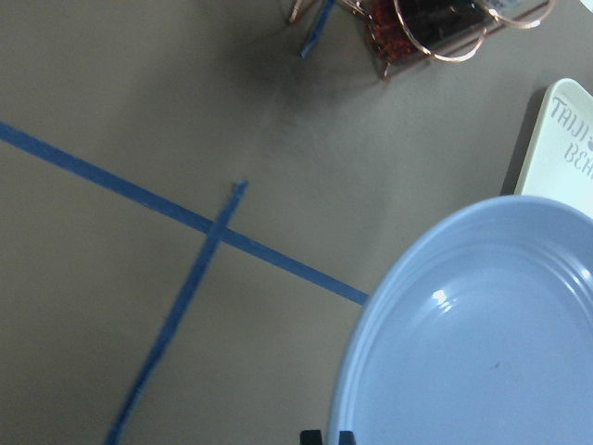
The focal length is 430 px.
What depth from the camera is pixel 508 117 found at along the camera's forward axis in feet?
1.362

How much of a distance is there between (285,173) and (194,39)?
0.365 feet

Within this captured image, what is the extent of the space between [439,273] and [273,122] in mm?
177

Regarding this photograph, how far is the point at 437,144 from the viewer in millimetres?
378

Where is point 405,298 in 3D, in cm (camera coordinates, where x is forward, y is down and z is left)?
(18.6, 3.2, -4.7)

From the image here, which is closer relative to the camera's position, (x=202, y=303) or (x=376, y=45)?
(x=202, y=303)

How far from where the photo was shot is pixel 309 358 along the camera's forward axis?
32.0 cm

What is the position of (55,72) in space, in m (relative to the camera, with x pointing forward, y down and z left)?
(0.260, -0.092, 0.146)

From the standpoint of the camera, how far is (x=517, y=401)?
0.653 ft

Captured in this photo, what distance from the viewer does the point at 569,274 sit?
212 mm

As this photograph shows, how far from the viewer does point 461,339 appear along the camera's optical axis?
197 mm

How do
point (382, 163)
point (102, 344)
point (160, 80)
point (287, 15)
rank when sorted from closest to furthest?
point (102, 344), point (160, 80), point (287, 15), point (382, 163)

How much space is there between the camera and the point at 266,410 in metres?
0.305

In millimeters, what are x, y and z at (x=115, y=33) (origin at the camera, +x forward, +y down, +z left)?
(275, -122, 116)

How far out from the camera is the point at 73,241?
0.855ft

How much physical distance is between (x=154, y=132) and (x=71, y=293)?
0.370 feet

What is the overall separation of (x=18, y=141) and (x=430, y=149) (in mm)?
305

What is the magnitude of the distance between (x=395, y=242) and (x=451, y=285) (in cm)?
16.0

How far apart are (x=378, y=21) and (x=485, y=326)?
24.9 centimetres

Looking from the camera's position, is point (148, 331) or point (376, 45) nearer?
point (148, 331)

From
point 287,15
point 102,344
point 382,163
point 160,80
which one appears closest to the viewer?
point 102,344

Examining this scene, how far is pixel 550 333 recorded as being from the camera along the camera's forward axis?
210 millimetres

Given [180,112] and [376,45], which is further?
[376,45]
